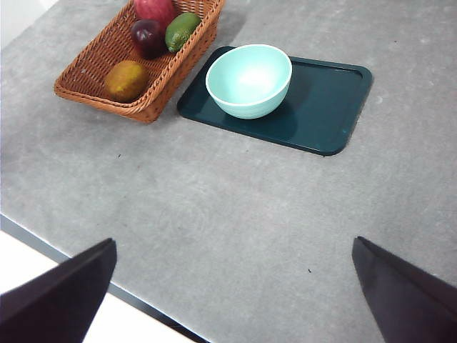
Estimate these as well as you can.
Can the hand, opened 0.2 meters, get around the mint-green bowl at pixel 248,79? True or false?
True
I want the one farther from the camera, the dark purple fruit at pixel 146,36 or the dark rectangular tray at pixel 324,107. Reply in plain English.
Of the dark purple fruit at pixel 146,36 and the dark rectangular tray at pixel 324,107, the one farther from the camera is the dark purple fruit.
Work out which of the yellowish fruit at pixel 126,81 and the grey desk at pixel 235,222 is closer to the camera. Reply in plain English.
Looking at the yellowish fruit at pixel 126,81 and the grey desk at pixel 235,222, what sits nearer the lens is the grey desk.
